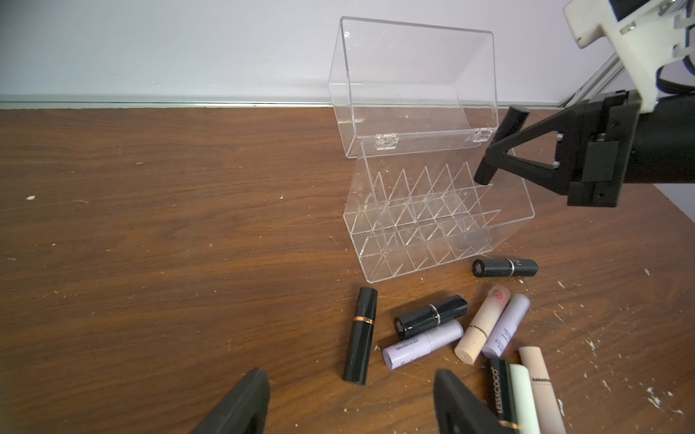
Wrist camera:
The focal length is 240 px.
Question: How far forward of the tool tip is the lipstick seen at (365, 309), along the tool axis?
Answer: The lipstick seen at (365, 309): 0.111 metres.

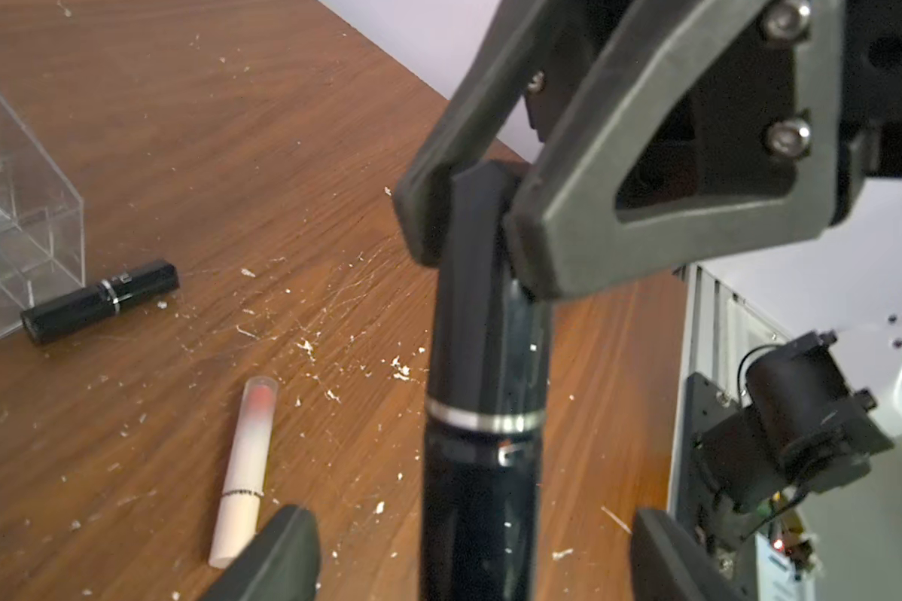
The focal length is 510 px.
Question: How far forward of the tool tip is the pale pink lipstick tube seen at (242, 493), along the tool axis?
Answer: The pale pink lipstick tube seen at (242, 493): 0.111 metres.

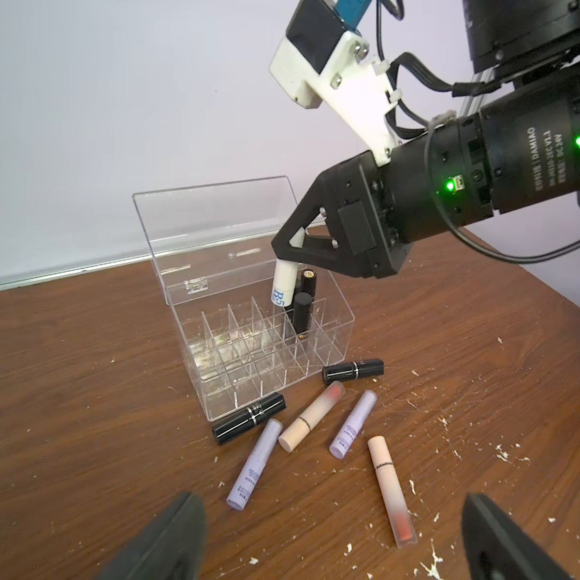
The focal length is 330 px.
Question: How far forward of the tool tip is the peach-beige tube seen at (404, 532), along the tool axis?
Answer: The peach-beige tube seen at (404, 532): 0.112 metres.

